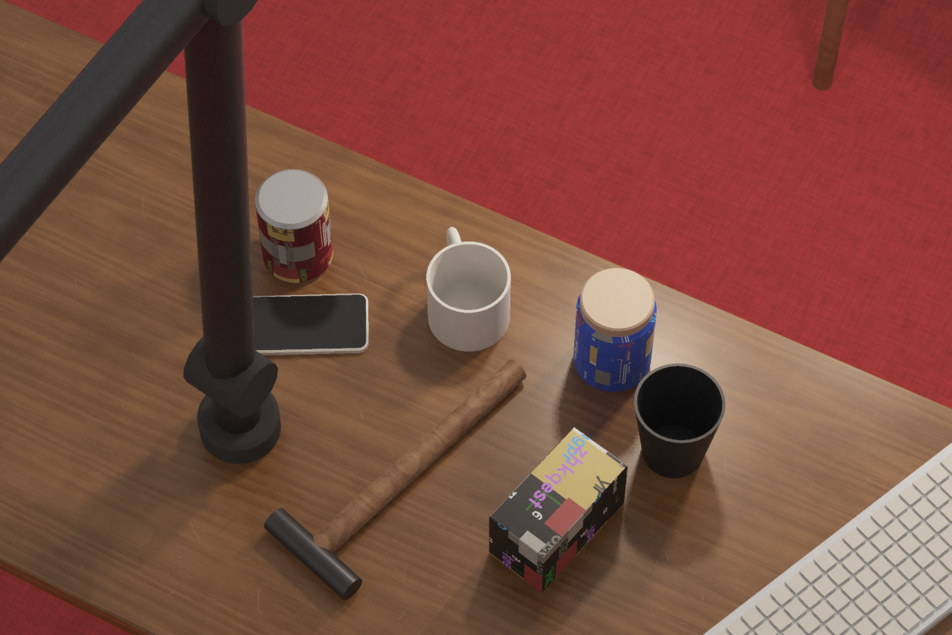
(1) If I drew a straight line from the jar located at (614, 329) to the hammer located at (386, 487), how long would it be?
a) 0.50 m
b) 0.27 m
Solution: b
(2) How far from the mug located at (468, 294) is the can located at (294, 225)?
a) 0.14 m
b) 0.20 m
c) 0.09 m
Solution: b
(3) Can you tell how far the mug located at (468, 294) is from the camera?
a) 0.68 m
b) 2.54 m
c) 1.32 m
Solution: b
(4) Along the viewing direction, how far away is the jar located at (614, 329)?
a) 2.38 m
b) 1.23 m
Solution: a
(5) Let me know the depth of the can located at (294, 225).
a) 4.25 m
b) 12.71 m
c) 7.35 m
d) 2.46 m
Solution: d
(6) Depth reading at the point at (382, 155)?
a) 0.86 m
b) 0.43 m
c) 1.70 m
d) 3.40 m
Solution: d
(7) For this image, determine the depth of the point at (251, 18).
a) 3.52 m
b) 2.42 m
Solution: a
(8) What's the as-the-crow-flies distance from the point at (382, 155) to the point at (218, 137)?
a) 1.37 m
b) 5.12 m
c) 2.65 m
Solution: a
